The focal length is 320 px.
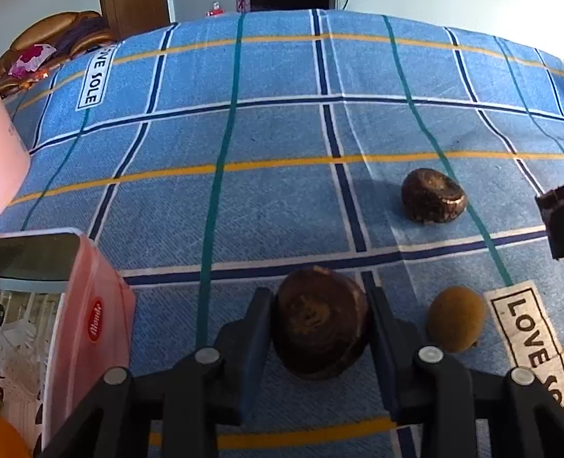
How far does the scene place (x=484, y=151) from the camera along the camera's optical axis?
202mm

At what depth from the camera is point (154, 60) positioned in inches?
10.19

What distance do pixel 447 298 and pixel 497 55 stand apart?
332 mm

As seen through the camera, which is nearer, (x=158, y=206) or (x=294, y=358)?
(x=294, y=358)

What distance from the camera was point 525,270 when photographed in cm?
13.5

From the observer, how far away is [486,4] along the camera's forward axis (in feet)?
2.46

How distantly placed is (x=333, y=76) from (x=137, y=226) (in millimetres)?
204

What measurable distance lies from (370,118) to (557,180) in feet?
0.56

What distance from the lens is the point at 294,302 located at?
0.354ft

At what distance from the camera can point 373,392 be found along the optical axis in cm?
10.9

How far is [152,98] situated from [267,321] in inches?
9.42

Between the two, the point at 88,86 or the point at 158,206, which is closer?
the point at 158,206

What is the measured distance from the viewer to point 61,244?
0.12 m

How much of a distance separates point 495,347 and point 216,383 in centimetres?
12.2

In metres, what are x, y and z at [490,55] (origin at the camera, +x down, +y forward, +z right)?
(-0.202, 0.260, 0.236)

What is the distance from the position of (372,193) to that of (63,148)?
27.5 cm

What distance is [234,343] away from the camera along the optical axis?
0.09 metres

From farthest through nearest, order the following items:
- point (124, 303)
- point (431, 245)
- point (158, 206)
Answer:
point (158, 206) → point (431, 245) → point (124, 303)

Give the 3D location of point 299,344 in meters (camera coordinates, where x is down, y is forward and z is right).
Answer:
(0.039, 0.101, 0.005)

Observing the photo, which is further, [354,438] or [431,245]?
[431,245]

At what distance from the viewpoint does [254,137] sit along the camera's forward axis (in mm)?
222

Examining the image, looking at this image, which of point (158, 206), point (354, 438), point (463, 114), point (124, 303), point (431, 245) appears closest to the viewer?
point (354, 438)

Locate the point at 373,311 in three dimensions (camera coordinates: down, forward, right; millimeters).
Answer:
(28, 101, 31)
